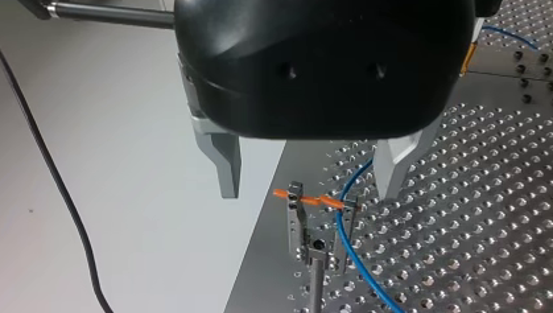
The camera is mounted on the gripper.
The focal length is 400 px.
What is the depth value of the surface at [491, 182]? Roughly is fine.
Estimated at 39 cm.
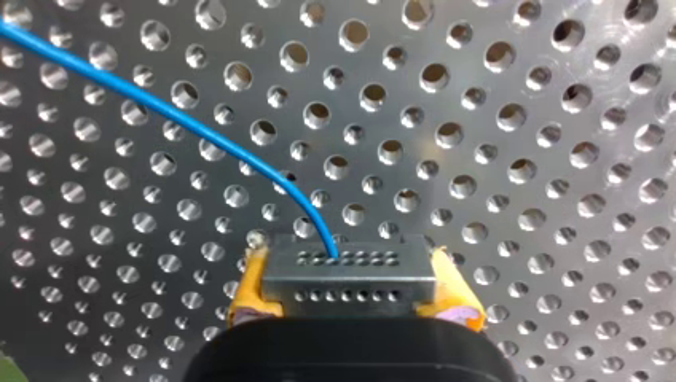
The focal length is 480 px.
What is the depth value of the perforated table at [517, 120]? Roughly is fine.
Estimated at 16 cm.
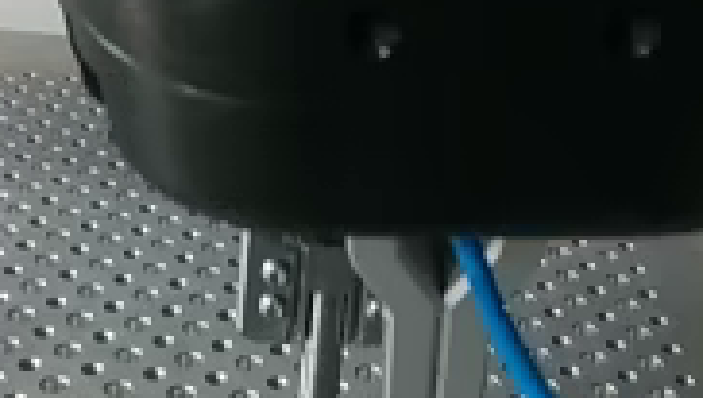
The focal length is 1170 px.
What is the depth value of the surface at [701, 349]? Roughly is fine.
Estimated at 42 cm.
